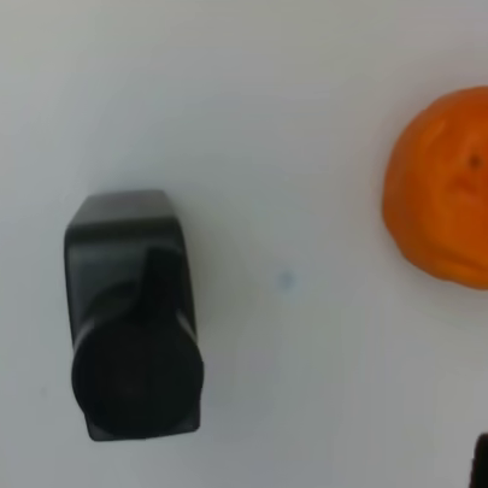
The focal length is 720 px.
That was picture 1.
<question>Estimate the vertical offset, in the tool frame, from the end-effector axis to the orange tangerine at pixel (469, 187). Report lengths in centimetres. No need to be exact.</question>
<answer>1 centimeter up</answer>
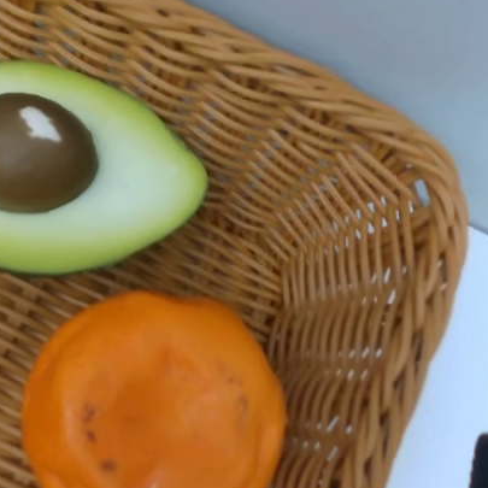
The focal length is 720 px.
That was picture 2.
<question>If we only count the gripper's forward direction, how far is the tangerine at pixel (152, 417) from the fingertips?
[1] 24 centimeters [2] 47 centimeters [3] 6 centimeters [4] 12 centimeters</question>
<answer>[3] 6 centimeters</answer>
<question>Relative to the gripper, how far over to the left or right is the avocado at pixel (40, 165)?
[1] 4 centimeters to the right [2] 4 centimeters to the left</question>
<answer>[2] 4 centimeters to the left</answer>
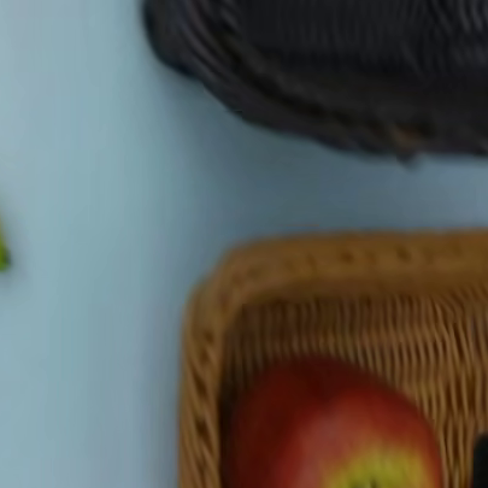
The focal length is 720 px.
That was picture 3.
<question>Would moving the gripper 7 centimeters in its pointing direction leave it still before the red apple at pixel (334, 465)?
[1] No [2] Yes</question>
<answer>[2] Yes</answer>
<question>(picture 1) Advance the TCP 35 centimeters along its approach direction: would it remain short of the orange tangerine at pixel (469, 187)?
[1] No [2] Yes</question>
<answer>[1] No</answer>
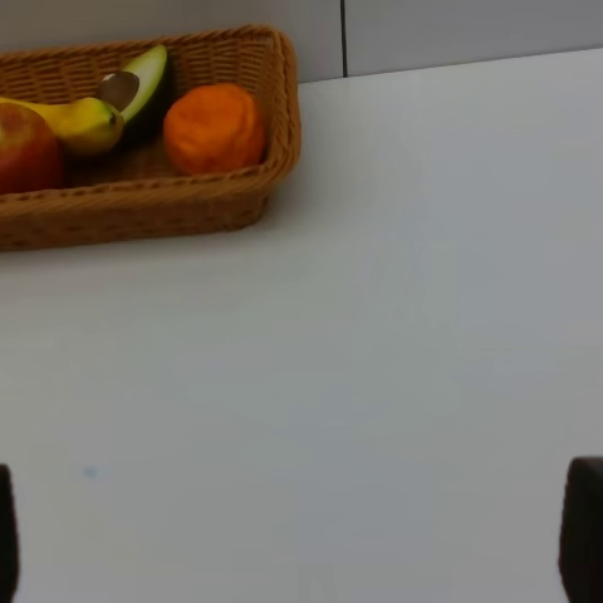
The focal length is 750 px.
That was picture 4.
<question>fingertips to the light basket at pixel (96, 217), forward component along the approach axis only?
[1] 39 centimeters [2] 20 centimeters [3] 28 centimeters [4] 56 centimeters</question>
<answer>[1] 39 centimeters</answer>
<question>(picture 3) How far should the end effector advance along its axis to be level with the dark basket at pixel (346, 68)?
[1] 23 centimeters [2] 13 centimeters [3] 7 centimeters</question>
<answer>[1] 23 centimeters</answer>
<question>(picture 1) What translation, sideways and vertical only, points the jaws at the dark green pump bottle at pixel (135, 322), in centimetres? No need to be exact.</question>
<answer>1 centimeter to the left / 0 centimeters up</answer>
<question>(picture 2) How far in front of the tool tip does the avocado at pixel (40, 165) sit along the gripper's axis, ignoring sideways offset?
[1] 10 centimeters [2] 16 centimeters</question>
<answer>[1] 10 centimeters</answer>
